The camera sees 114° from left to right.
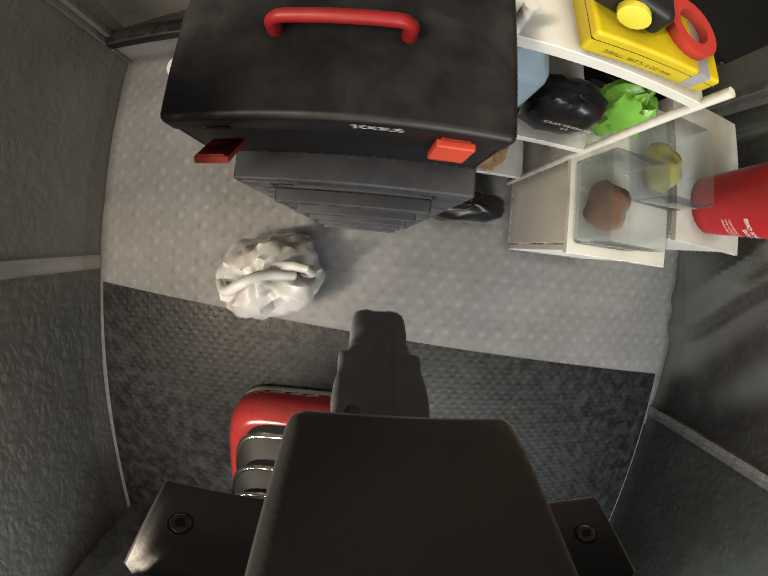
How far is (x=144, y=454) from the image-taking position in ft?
4.197

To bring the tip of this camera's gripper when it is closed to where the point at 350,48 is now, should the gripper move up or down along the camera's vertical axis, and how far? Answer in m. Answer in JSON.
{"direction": "up", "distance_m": 0.224}

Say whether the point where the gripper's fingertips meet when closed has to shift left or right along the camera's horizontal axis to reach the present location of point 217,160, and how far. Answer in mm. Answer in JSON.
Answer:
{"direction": "left", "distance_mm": 148}

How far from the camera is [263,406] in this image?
1.076 metres

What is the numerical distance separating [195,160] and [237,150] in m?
0.042

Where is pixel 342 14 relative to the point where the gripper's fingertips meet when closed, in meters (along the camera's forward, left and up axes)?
(0.085, 0.030, 0.236)

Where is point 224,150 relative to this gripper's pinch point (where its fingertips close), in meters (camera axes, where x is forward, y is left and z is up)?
(0.154, 0.145, 0.146)

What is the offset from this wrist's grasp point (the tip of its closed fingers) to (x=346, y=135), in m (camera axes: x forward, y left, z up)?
(0.179, 0.033, 0.163)

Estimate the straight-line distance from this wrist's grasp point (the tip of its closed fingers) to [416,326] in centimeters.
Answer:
112.1

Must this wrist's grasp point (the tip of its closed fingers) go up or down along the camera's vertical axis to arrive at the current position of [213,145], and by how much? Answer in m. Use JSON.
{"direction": "up", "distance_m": 0.156}

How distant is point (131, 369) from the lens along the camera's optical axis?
124.1 centimetres

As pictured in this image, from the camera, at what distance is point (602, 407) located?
1.351 meters

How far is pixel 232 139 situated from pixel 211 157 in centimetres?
4.5

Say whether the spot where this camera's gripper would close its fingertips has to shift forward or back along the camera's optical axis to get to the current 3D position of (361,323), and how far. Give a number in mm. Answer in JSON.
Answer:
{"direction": "back", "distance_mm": 18}

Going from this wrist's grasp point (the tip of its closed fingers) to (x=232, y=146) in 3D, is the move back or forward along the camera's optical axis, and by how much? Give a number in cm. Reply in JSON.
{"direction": "forward", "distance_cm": 16.3}

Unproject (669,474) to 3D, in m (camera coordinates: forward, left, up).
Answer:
(1.148, -1.176, -0.768)

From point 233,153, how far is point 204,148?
3.3cm

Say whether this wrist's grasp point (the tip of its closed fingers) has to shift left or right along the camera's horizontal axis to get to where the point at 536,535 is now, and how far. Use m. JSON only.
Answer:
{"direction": "right", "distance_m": 0.018}

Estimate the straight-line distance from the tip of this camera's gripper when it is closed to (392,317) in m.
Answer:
0.013

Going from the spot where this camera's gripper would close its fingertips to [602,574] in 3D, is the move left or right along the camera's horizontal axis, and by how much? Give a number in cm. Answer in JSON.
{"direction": "right", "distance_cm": 3.8}
